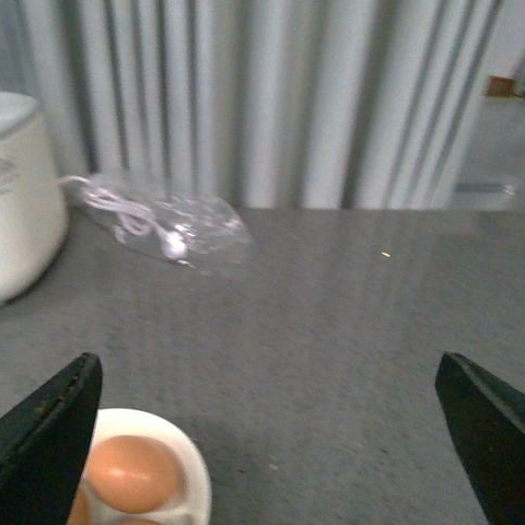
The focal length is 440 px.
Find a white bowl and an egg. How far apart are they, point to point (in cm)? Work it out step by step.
White bowl: at (189, 509), depth ≈ 25.4 cm
Egg: at (133, 470), depth ≈ 25.2 cm
Offset across the image ≈ 4.0 cm
Depth offset = 25.4 - 25.2 = 0.2 cm
Distance = sqrt(offset across the image^2 + depth offset^2) = sqrt(4.0^2 + 0.2^2) = 4.0 cm
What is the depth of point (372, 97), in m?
0.590
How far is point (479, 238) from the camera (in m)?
0.605
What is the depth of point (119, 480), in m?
0.250
